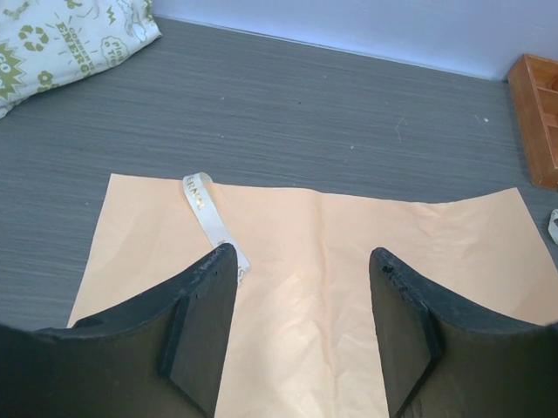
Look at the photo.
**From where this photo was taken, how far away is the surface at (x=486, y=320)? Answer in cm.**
The distance from the camera to the surface at (x=486, y=320) is 7.0 cm.

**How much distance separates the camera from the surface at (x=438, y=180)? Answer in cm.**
Along the camera's viewing axis, the surface at (x=438, y=180) is 53.4 cm out.

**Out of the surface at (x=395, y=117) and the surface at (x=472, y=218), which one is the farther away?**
Checking the surface at (x=395, y=117) against the surface at (x=472, y=218), the farther from the camera turns out to be the surface at (x=395, y=117).

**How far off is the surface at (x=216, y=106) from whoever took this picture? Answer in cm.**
The estimated depth of the surface at (x=216, y=106) from the camera is 54.7 cm.

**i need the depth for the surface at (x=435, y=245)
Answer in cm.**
The surface at (x=435, y=245) has a depth from the camera of 47.2 cm.

